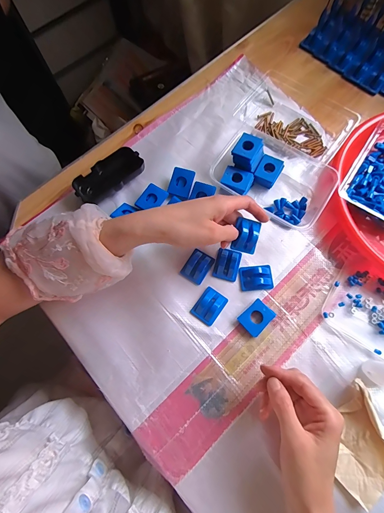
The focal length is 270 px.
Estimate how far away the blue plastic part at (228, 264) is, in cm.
38.7
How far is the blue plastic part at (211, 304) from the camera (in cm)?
37.0
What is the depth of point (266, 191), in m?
0.39
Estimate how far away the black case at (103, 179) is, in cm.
42.1
